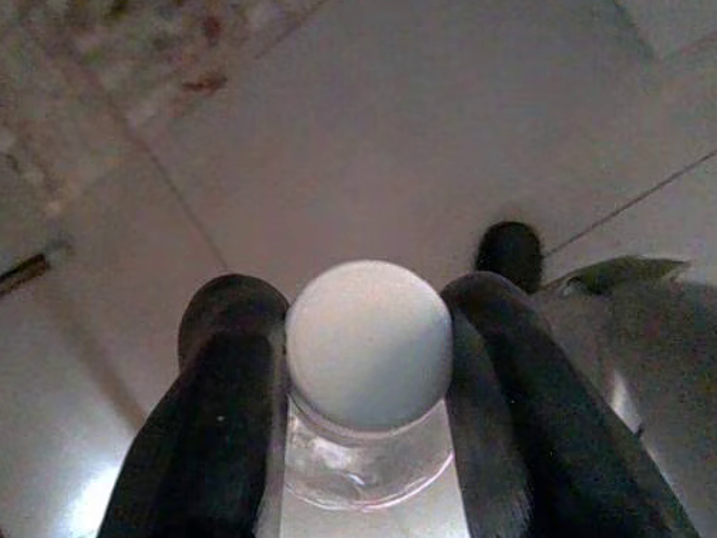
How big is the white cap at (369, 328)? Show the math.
True span ≈ 2.7 cm
Edge pixels: (369, 261), (369, 430)
Span in the image = 430 - 261 = 169 px
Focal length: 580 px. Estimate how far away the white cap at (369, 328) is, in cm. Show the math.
Distance from the camera = focal length × true span / span in the image = 580 × 2.7 / 169 = 9.3 cm
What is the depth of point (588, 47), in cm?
61.0
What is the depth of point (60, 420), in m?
0.767
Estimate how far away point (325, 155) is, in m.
0.674
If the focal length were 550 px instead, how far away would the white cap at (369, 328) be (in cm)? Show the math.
Distance from the camera = focal length × true span / span in the image = 550 × 2.7 / 169 = 8.8 cm
